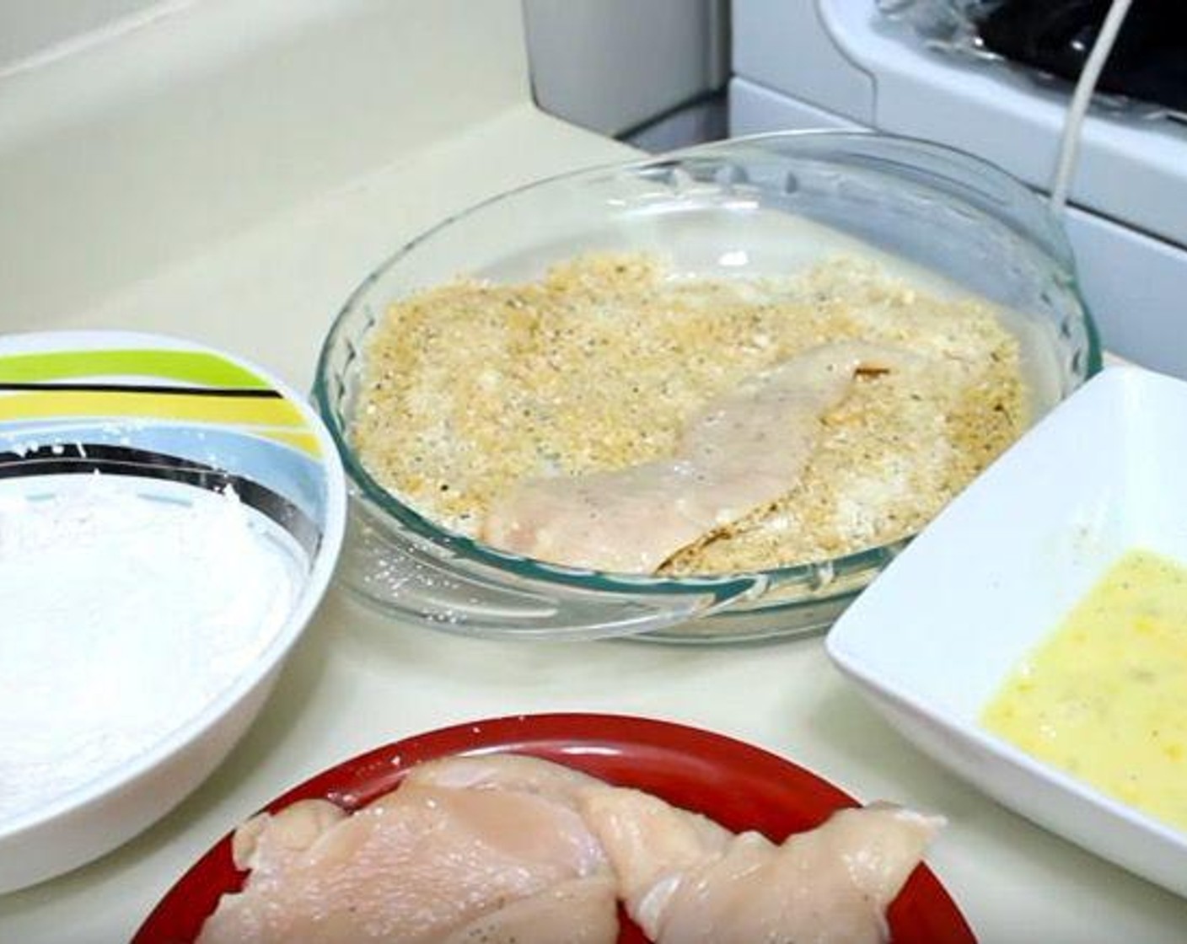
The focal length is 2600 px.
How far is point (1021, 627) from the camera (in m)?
0.72
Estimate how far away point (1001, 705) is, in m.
0.71
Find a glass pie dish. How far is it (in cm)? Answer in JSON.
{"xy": [700, 238], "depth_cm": 91.7}
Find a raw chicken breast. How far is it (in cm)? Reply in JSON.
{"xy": [695, 476], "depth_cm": 78.8}
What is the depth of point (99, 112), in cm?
87.2
